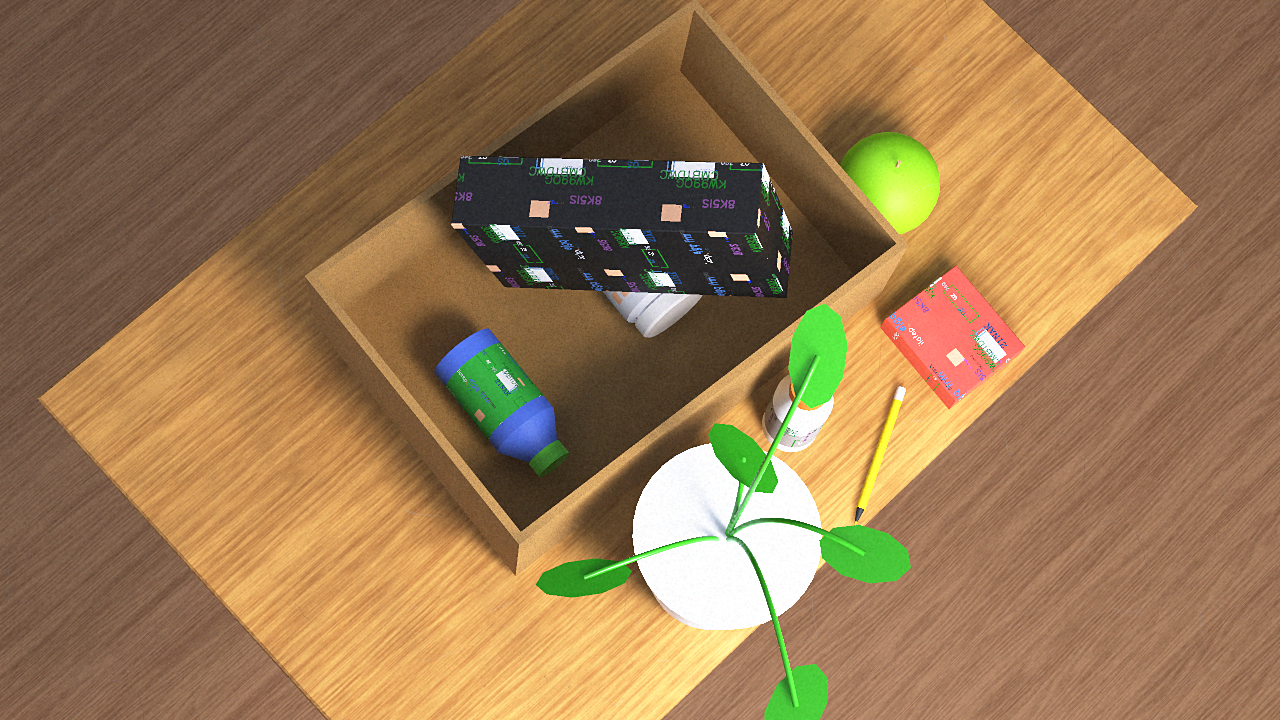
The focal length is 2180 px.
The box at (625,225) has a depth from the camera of 1.56 m.
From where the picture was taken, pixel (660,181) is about 1.57 m away.
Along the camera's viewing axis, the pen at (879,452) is 1.74 m out.
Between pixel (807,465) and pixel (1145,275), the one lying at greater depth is pixel (1145,275).
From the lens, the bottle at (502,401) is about 1.68 m away.
